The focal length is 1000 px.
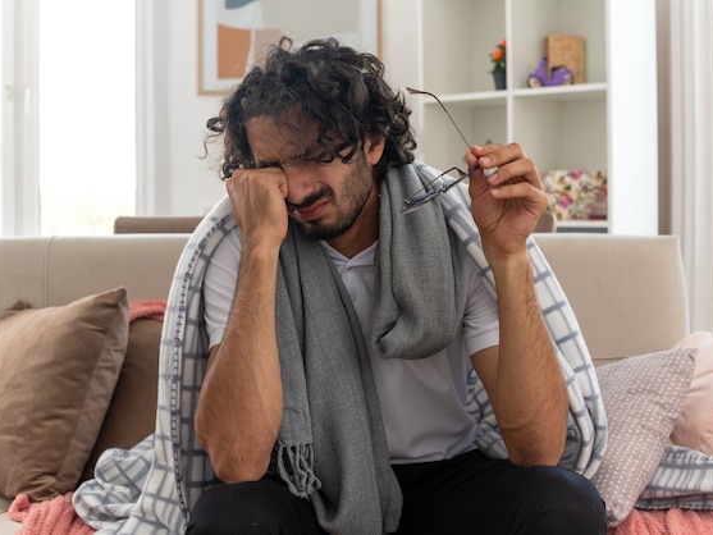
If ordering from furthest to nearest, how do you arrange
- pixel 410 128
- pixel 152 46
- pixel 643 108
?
pixel 152 46 > pixel 643 108 > pixel 410 128

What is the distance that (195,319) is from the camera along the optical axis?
175 centimetres

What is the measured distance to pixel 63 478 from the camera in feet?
6.64

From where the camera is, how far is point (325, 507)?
5.42 feet

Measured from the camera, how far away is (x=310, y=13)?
464 centimetres

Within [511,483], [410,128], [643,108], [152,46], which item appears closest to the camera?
[511,483]

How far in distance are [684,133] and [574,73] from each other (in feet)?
1.62

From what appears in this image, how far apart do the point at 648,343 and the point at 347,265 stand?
0.78 metres

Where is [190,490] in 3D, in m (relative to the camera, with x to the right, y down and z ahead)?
(-0.29, 0.39, 1.77)

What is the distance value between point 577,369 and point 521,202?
0.34 m

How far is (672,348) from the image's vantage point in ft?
6.78

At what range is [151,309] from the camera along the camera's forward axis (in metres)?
2.22

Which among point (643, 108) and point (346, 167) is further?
point (643, 108)

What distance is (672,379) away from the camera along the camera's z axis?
188 centimetres

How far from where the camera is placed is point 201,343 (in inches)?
69.8

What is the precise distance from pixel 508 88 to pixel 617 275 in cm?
176

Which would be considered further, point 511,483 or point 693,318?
point 693,318

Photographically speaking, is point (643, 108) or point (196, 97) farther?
point (196, 97)

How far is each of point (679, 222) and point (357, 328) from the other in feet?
8.20

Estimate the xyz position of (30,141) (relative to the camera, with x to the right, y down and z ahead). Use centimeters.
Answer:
(-156, -60, 481)

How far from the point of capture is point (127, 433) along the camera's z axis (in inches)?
83.7

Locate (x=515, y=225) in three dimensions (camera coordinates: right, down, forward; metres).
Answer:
(0.26, -0.07, 1.62)

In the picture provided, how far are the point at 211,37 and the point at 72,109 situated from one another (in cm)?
78
